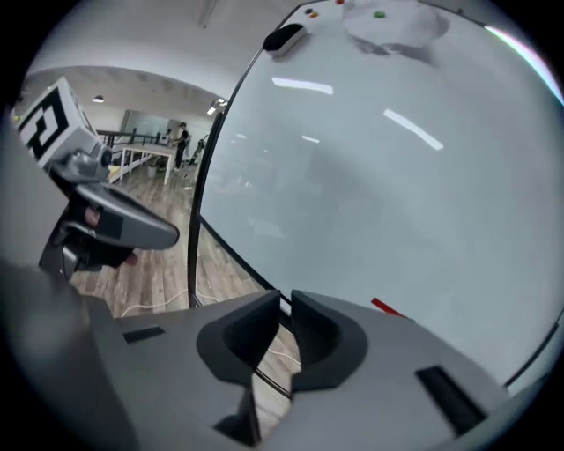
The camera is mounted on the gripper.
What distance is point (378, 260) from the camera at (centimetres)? The camera is separated from point (378, 260) by 14.9 cm.
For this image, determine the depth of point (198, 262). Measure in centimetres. Point (198, 262) lies at roughly 122.8 cm from the camera.
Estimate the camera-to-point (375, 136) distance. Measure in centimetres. Looking through the camera, point (375, 136) is about 13.3 cm away.
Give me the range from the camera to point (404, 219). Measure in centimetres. From where the picture was taken, point (404, 219) is about 12.9 cm away.
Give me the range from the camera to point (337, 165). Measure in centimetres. Point (337, 165) lies at roughly 16.5 cm from the camera.
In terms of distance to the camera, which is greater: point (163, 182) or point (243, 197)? Ranking point (163, 182) and point (243, 197) by depth, the farther comes out as point (163, 182).
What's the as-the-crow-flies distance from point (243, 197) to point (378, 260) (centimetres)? Straight-line distance, point (243, 197) to point (378, 260): 25.7 cm.
